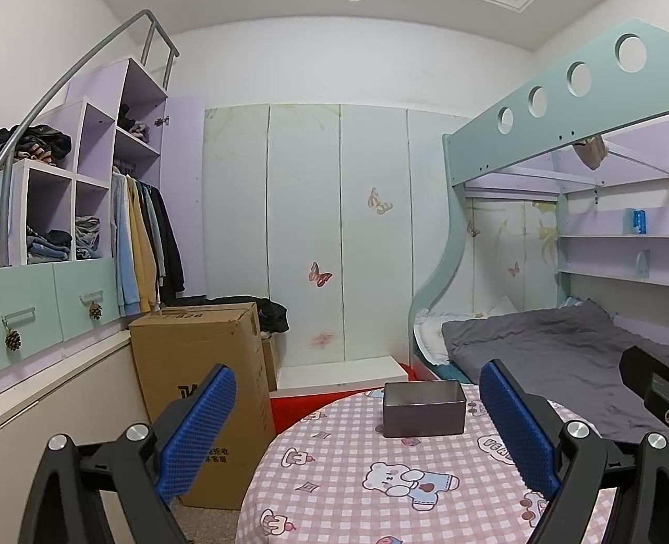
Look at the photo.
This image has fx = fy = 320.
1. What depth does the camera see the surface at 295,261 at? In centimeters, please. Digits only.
170
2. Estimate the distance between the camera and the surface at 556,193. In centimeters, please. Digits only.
178
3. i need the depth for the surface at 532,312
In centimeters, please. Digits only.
152
